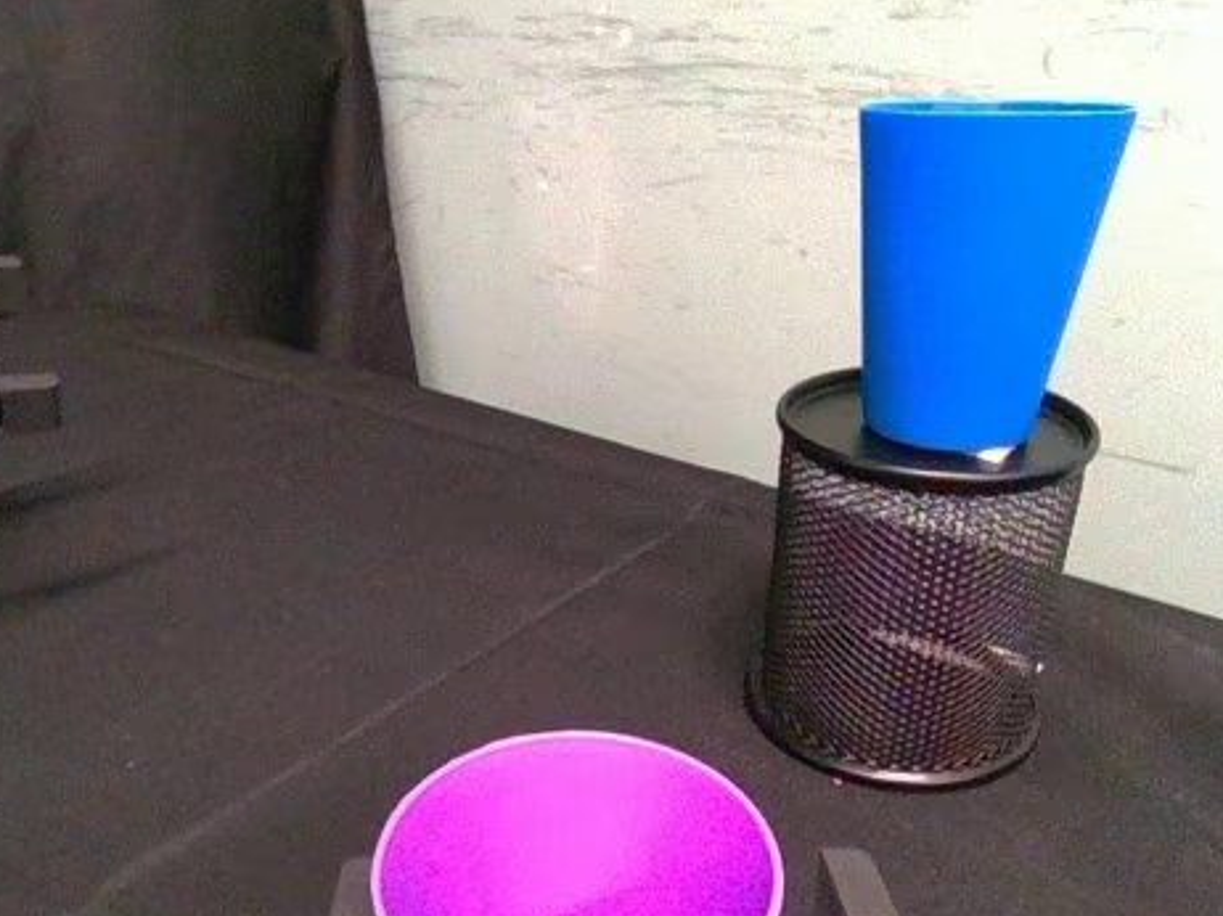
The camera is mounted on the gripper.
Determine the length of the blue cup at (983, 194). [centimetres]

Approximately 8.5 centimetres

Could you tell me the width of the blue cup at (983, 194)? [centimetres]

Approximately 5.0 centimetres

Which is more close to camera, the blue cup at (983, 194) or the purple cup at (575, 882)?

The purple cup

